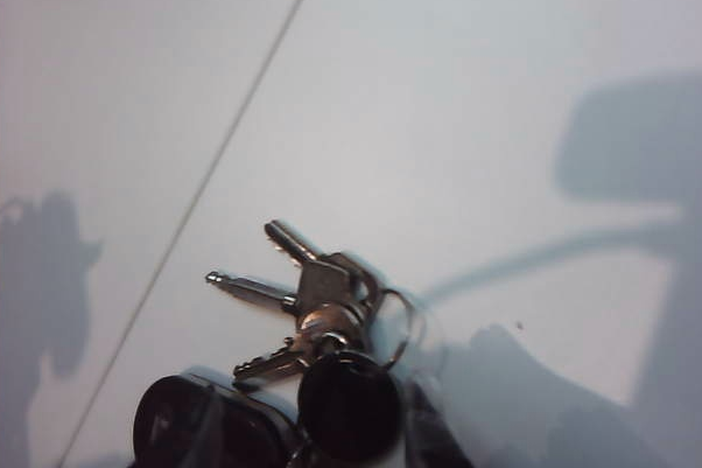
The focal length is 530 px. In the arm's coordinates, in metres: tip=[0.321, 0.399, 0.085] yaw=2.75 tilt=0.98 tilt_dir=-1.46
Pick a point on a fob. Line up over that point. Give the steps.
Fob: pixel (209, 426)
Where the gripper would land: (434, 379)
Gap right in the image ≈ -0.009 m
Gap up in the image ≈ -0.005 m
Image right, in the arm's axes = (cos(yaw), sin(yaw)) = (cos(2.75), sin(2.75)) = (-0.924, 0.382)
Image up, in the arm's axes = (-sin(yaw), cos(yaw)) = (-0.382, -0.924)
Move = gap right · image right + gap up · image up = -0.009 · (-0.924, 0.382) + (-0.005) · (-0.382, -0.924) = (0.010, 0.001) m
Target = tip + move = (0.321, 0.399) + (0.010, 0.001) = (0.331, 0.400) m
Distance to move = √(0.010² + 0.001²) = 0.010 m
Lined up before the move (within 0.02 m)? 0.010 < 0.02, so yes
